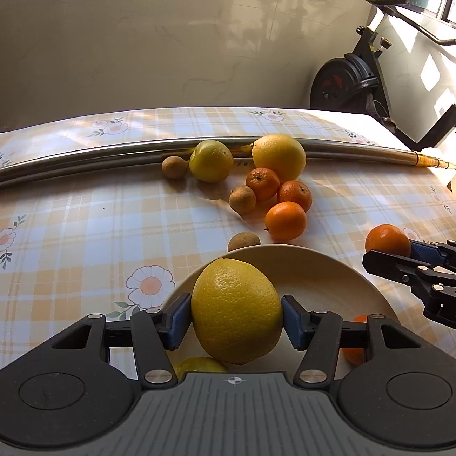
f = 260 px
<question>For a 0.02 meters opening, is the large yellow lemon narrow enough?</question>
<answer>nope</answer>
<question>Kindly provide the distance between the tabletop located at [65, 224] and the cream bowl located at [314, 277]. I need it in metres.</question>
<answer>0.240 meters</answer>
<question>Checking: how far is the small orange fruit located at [355, 356] from my camera right now in metres?</question>
<answer>0.156 meters</answer>
<question>depth of the long metal tube
I need it in metres.</question>
<answer>0.249 meters</answer>
<question>Identify whichever of the tabletop and the large yellow citrus lies farther from the camera.</question>
<answer>the large yellow citrus</answer>
